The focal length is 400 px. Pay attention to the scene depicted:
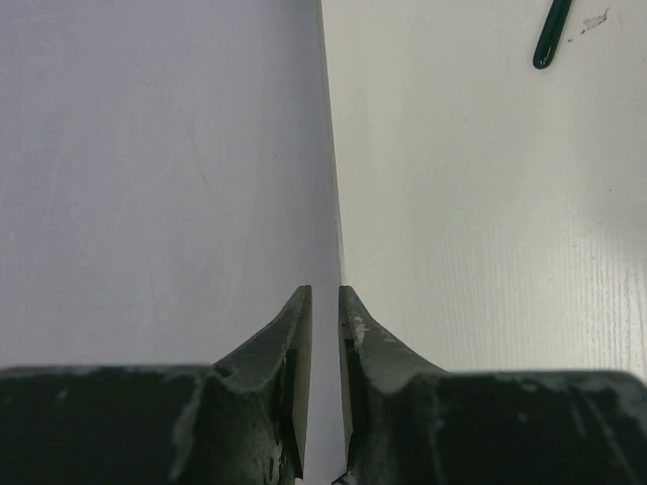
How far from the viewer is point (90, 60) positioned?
0.342 m

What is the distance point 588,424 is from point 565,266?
1.048 feet

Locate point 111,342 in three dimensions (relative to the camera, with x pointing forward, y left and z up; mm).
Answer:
(349, 194, -90)

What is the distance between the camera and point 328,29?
0.460 m

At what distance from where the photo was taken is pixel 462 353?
14.67 inches

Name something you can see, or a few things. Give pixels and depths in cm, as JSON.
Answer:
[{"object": "wall", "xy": [152, 182], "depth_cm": 37.8}]

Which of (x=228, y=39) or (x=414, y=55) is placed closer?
(x=414, y=55)

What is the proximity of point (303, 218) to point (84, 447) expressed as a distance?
48.2cm

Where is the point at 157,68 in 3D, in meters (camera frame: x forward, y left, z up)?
(0.383, 0.169, 0.170)

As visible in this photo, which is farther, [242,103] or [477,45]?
[242,103]

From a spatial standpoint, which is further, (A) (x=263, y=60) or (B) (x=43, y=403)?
(A) (x=263, y=60)

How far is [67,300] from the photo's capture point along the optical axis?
32.6 cm

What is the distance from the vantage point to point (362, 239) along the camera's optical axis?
0.449m

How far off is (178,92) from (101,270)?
7.52 inches

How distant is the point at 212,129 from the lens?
0.424 meters

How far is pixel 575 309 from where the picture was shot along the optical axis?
0.992 ft

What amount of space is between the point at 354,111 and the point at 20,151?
31.2 cm

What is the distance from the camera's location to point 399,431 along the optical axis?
0.042 meters
